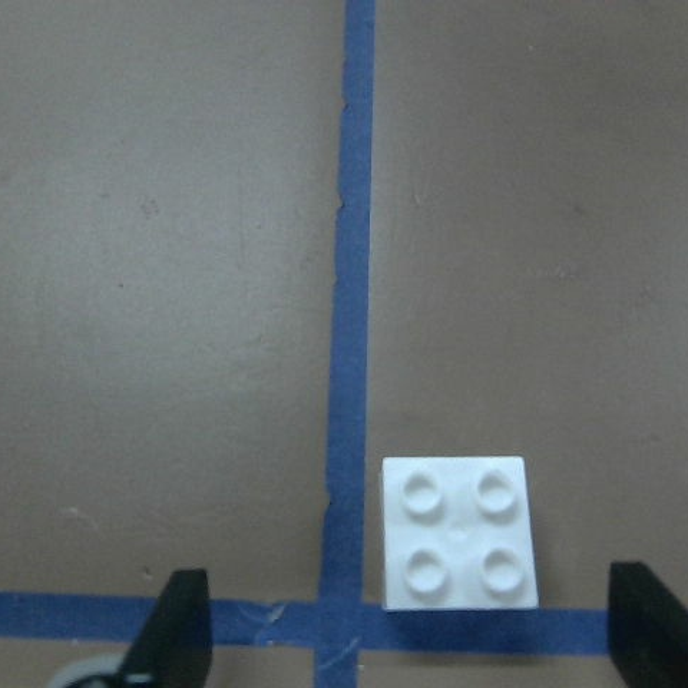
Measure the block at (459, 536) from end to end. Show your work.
Real size ≈ 3.1 cm
Opposite edges: (458, 458), (460, 608)
Size in pixels = sqrt((460 - 458)^2 + (608 - 458)^2) = 150 px
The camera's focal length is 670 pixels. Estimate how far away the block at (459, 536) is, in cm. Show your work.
Distance = focal length * real size / size in pixels = 670 * 3.1 / 150 = 13.8 cm
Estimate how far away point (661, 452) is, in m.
0.170
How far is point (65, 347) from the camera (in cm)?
18.0
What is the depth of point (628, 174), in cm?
20.1
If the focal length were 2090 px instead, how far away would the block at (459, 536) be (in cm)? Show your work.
Distance = focal length * real size / size in pixels = 2090 * 3.1 / 150 = 43.2 cm
